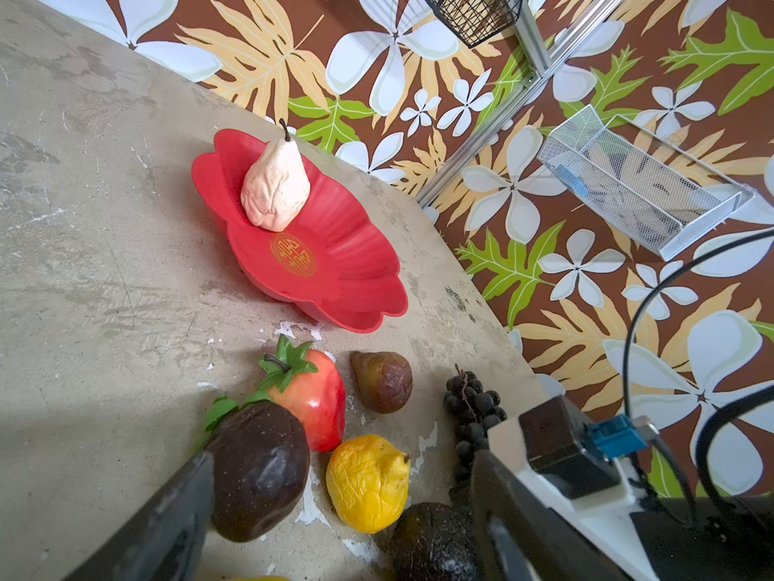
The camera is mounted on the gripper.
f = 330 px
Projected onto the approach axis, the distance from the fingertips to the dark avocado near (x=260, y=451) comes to 0.046 m.
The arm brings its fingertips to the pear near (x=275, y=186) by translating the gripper 0.062 m to the left, 0.027 m up and 0.267 m forward.
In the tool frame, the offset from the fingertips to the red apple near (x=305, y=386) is 0.023 m to the left, 0.059 m down and 0.099 m forward.
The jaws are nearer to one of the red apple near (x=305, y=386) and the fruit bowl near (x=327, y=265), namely the red apple.
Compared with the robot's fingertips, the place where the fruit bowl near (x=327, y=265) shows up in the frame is higher.
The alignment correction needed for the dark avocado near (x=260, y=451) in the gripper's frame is 0.039 m to the left and 0.048 m down.
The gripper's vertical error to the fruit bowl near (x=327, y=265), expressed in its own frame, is 0.068 m down.
